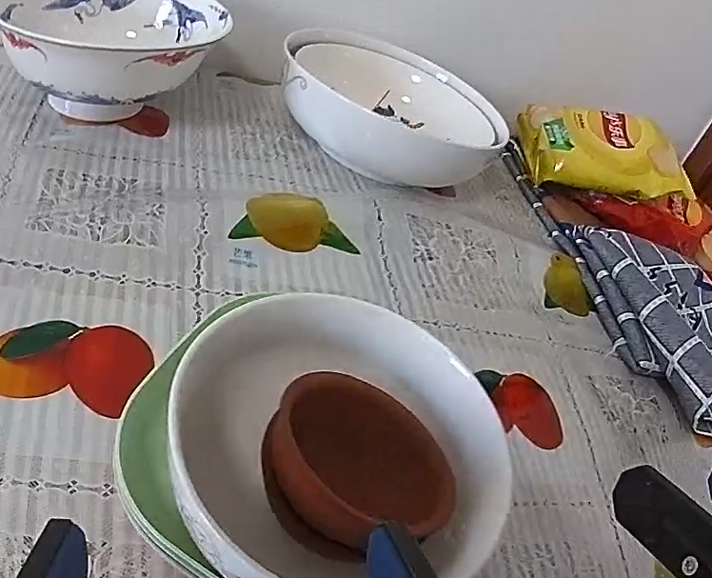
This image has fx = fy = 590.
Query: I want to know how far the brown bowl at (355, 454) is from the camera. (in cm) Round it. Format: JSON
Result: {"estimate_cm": 20}
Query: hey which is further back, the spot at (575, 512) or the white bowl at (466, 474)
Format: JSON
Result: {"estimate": "spot at (575, 512)"}
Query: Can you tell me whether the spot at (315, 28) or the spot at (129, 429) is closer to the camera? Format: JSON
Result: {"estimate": "spot at (129, 429)"}
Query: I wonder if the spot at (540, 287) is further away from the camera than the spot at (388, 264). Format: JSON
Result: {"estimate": true}
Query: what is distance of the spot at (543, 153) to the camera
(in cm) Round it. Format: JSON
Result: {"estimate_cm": 54}
